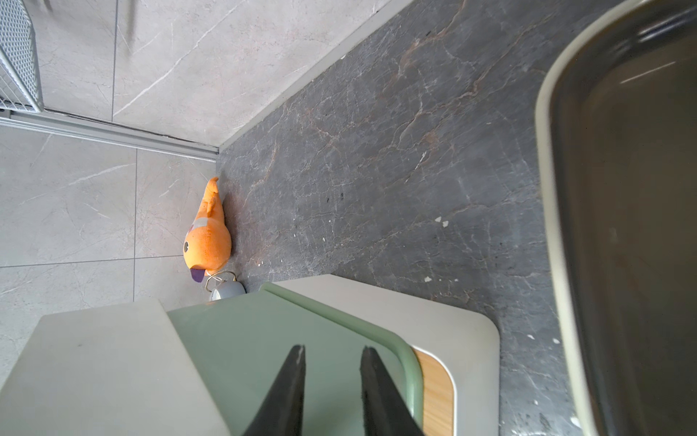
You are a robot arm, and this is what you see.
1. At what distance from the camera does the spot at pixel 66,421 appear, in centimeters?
8.3
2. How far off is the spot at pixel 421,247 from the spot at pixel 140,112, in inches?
25.2
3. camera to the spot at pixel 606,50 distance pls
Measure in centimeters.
10.3
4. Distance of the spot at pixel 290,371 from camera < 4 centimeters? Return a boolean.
false
